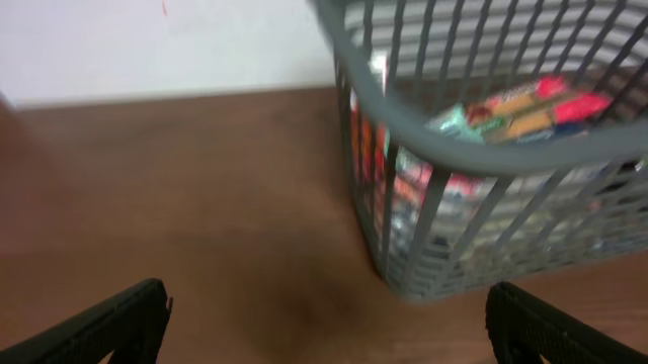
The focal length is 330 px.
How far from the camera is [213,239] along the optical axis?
44.3 cm

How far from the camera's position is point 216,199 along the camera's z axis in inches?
19.32

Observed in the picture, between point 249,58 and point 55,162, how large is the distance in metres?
0.39

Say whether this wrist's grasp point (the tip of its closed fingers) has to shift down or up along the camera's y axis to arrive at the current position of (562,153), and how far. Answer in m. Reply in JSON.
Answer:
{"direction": "up", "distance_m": 0.048}

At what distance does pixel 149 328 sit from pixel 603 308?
1.544 feet

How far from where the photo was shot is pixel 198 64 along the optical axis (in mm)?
644

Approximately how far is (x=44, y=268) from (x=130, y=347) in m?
0.46

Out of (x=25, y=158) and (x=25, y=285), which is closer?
(x=25, y=285)

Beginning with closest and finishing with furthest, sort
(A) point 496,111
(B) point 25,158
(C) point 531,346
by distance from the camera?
1. (C) point 531,346
2. (A) point 496,111
3. (B) point 25,158

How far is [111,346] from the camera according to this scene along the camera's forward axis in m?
0.07

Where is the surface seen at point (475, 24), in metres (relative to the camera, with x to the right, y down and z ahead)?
(0.182, -0.194, 0.399)

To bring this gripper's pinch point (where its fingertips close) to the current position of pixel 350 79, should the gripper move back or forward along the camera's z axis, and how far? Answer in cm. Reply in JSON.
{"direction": "forward", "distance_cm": 9.1}

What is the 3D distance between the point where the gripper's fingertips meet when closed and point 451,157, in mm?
94

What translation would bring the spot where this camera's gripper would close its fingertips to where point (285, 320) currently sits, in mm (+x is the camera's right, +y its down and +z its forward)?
(-46, 121, 274)

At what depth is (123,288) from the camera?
39.7 cm

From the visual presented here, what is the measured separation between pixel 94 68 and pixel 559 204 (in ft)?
2.51

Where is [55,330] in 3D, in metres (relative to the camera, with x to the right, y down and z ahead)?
(-0.054, 0.029, 0.065)

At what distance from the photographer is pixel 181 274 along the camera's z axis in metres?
0.41

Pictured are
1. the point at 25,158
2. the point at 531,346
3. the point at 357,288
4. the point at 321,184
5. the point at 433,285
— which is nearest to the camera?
the point at 531,346

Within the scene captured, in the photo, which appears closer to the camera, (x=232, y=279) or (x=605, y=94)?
(x=232, y=279)

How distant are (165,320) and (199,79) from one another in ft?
2.15

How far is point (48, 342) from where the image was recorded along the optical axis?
0.198 feet

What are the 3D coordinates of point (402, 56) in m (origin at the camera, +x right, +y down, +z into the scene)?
(0.096, -0.161, 0.414)

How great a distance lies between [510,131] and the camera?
40.8cm

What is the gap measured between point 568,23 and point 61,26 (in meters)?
0.79

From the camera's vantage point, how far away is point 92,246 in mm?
439

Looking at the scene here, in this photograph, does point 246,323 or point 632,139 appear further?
point 246,323
